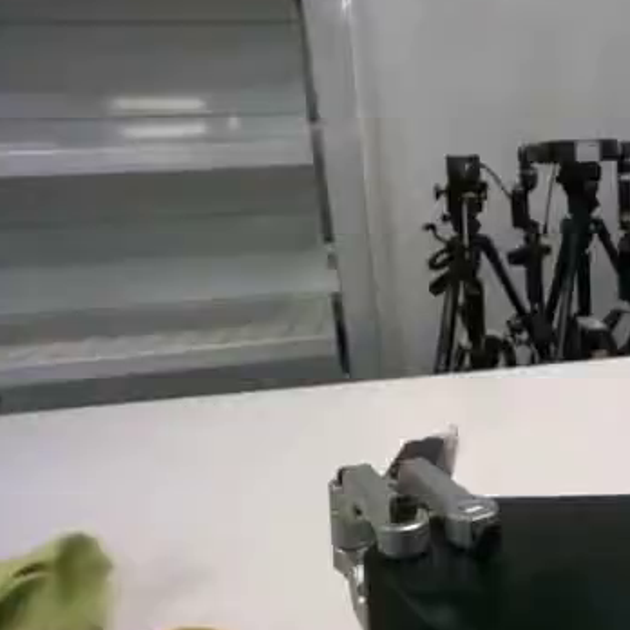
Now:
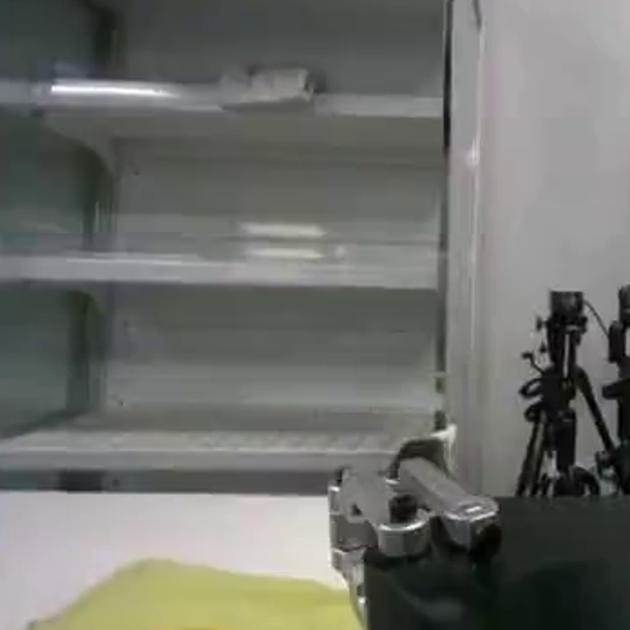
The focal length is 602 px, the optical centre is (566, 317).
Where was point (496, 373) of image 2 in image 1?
[400, 246]
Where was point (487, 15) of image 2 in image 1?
out of view
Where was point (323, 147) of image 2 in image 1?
[157, 0]
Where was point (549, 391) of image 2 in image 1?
[455, 263]
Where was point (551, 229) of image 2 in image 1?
[444, 86]
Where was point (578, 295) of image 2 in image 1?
[473, 160]
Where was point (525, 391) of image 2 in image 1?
[433, 264]
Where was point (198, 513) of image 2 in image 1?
[71, 429]
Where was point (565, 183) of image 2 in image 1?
[454, 33]
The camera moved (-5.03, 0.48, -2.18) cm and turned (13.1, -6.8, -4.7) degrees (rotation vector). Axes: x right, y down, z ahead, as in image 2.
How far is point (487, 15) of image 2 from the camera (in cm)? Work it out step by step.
Match in image 1: out of view, so can't triangulate
Depth ≈ 176.4 cm
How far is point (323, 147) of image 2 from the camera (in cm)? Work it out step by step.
Match in image 1: (157, 0)
Lens distortion: too large to triangulate
Depth ≈ 153.0 cm
